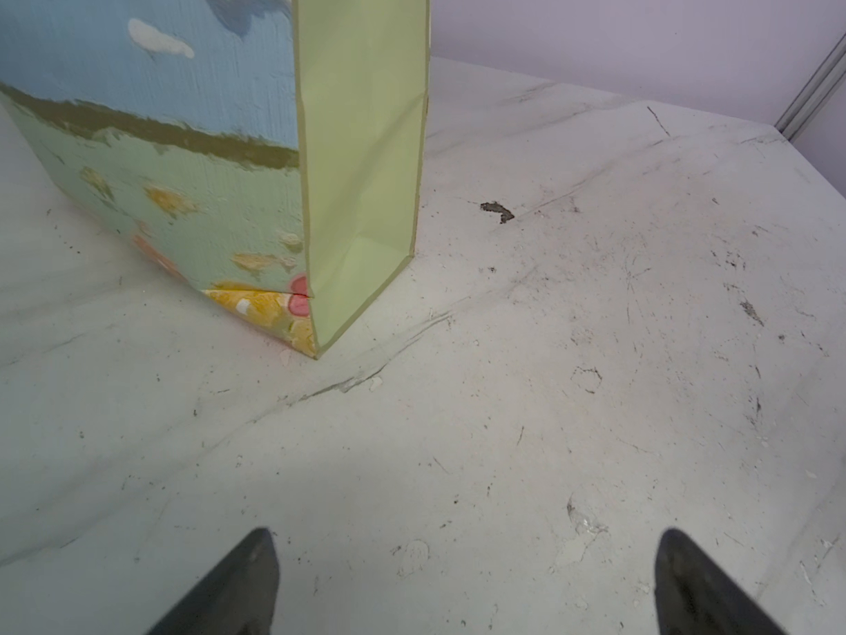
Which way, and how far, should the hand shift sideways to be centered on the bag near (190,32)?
Left by 8.8 cm
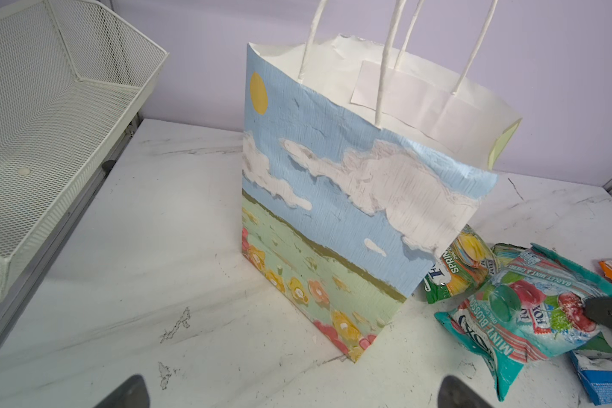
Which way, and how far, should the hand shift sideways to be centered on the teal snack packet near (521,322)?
Right by 23.1 cm
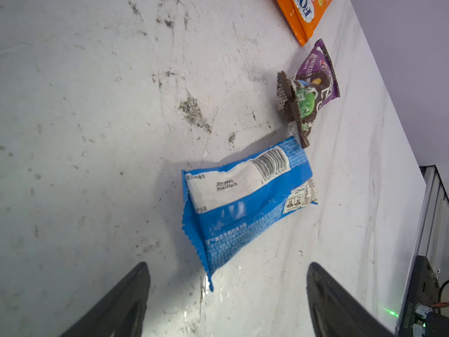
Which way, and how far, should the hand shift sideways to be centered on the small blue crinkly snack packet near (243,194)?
Right by 1.0 cm
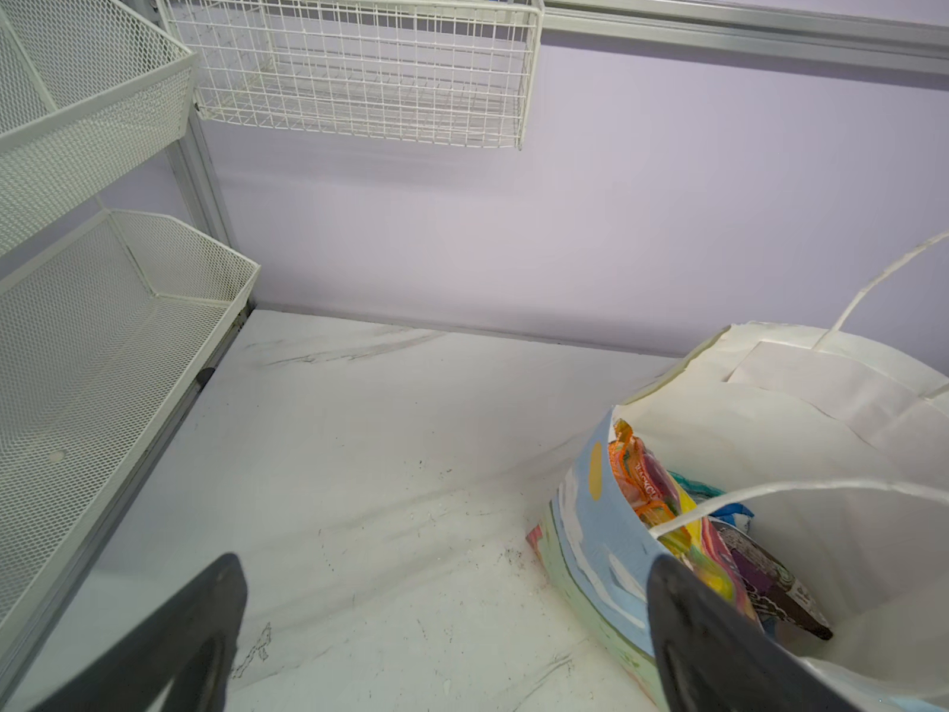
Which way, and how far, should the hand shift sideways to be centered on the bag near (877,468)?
Right by 29.8 cm
